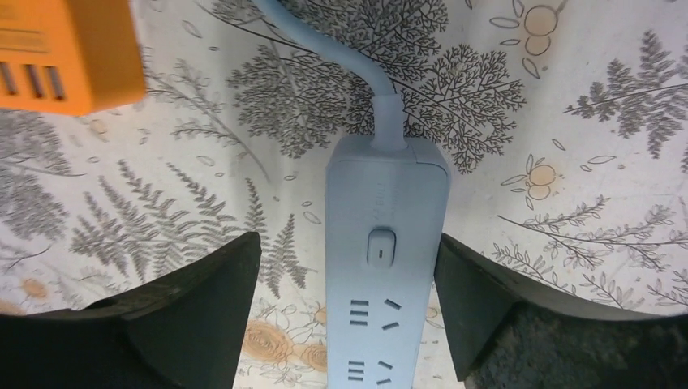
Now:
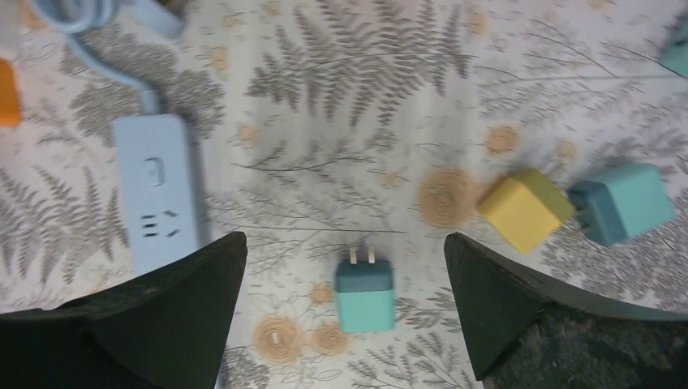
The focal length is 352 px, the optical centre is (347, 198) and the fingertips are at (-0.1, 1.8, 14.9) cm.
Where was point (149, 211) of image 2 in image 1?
[364, 297]
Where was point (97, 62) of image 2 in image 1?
[292, 13]
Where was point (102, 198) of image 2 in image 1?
[271, 224]
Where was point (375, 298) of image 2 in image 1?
out of view
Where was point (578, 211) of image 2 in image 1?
out of view
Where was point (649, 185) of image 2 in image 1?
out of view
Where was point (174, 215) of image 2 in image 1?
[397, 307]
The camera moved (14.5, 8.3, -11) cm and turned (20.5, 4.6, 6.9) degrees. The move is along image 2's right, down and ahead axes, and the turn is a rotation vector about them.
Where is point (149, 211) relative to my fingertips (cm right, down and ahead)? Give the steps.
Same point in image 1: (364, 297)
Lens distortion: small
With the camera's turn undone = (364, 297) rotated by (-20.5, -4.6, -6.9) degrees = (359, 453)
Shift in y = 453 - 211 = 242 px
Pixels from centre = 453 - 198 = 255 px
Depth = (focal length * move down - pixels from centre * move ahead) / shift = (352 * 8.3 - 255 * (-11)) / 242 = (2921.6 - (-2805)) / 242 = 5726.6 / 242 = 23.7 cm
Right of the camera = (x - centre x) * depth / focal length = (149 - 347) * 23.7 / 352 = -13.3 cm
Down from the camera = (y - centre y) * depth / focal length = (211 - 198) * 23.7 / 352 = 0.9 cm
Offset = (right, down, depth) - fingertips = (-13.3, 0.9, 23.7) - (-0.1, 1.8, 14.9) = (-13.2, -0.9, 8.8) cm
Between the fingers? no
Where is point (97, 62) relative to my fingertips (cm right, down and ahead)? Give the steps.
Same point in image 1: (292, 13)
Lens distortion: small
With the camera's turn undone = (292, 13) rotated by (-20.5, -4.6, -6.9) degrees = (257, 160)
Shift in x = 257 - 97 = 160 px
Pixels from centre = 257 - 347 = -90 px
Depth = (focal length * move right - pixels from centre * move ahead) / shift = (352 * 14.5 - (-90) * (-11)) / 160 = (5104 - 990) / 160 = 4114 / 160 = 25.7 cm
Right of the camera ~ -18.5 cm
Down from the camera ~ -10.1 cm
Offset = (right, down, depth) - fingertips = (-18.5, -10.1, 25.7) - (-0.1, 1.8, 14.9) = (-18.4, -11.9, 10.8) cm
Between the fingers? no
